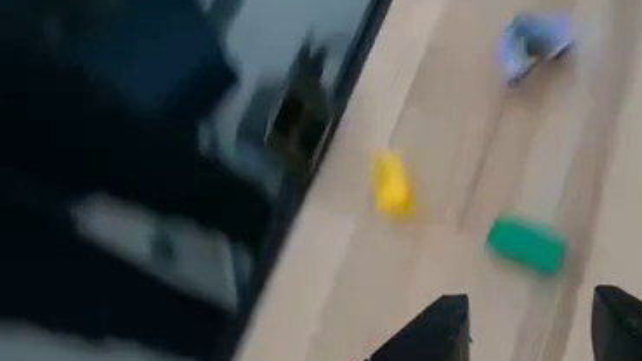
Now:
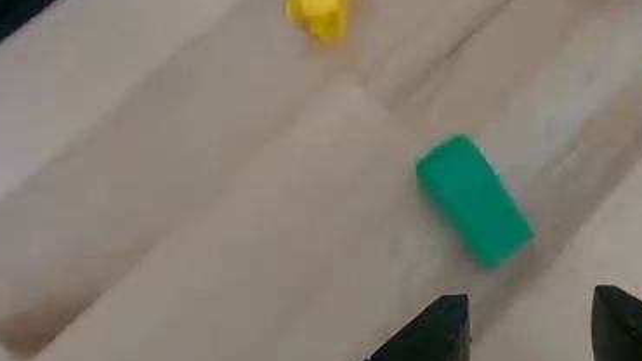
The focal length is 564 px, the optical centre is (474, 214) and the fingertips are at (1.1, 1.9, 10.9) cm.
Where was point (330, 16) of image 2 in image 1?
[406, 200]
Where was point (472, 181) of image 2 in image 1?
[521, 240]
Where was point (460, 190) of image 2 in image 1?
[518, 247]
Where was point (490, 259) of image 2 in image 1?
[551, 270]
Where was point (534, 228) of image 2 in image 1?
[568, 243]
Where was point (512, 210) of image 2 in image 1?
[549, 242]
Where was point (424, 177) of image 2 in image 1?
[493, 248]
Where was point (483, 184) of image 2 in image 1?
[526, 238]
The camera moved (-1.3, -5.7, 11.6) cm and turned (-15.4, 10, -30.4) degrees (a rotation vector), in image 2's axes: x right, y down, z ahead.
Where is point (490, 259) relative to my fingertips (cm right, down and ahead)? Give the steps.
In image 1: (551, 270)
Lens distortion: small
Without the rotation = (551, 270) rotated by (15.4, -10, 30.4) degrees = (457, 130)
Parallax in y = 130 − 259 = -129 px
Pixels from centre = 130 − 214 = -84 px
Depth = (focal length × move down − pixels from centre × move ahead) ÷ parallax = (564 × (-5.7) − (-84) × 11.6) ÷ (-129) = (-3214.8 − (-974.4)) ÷ (-129) = -2240.4 ÷ (-129) = 17.4 cm
Right of the camera = (x − centre x) × depth ÷ focal length = (490 − 474) × 17.4 ÷ 564 = 0.5 cm
Down from the camera = (y − centre y) × depth ÷ focal length = (259 − 214) × 17.4 ÷ 564 = 1.4 cm
From the fingertips = (right, down, depth) − fingertips = (0.5, 1.4, 17.4) − (1.1, 1.9, 10.9) = (-0.6, -0.5, 6.5) cm
Between the fingers? no
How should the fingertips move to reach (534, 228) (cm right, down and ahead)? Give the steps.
In image 1: (568, 243)
Lens distortion: small
Without the rotation = (568, 243) rotated by (15.4, -10, 30.4) degrees = (485, 115)
Parallax in y = 115 − 228 = -113 px
Pixels from centre = 115 − 214 = -99 px
Depth = (focal length × move down − pixels from centre × move ahead) ÷ parallax = (564 × (-5.7) − (-99) × 11.6) ÷ (-113) = (-3214.8 − (-1148.4)) ÷ (-113) = -2066.4 ÷ (-113) = 18.3 cm
Right of the camera = (x − centre x) × depth ÷ focal length = (534 − 474) × 18.3 ÷ 564 = 1.9 cm
Down from the camera = (y − centre y) × depth ÷ focal length = (228 − 214) × 18.3 ÷ 564 = 0.5 cm
From the fingertips = (right, down, depth) − fingertips = (1.9, 0.5, 18.3) − (1.1, 1.9, 10.9) = (0.8, -1.4, 7.4) cm
Between the fingers? no
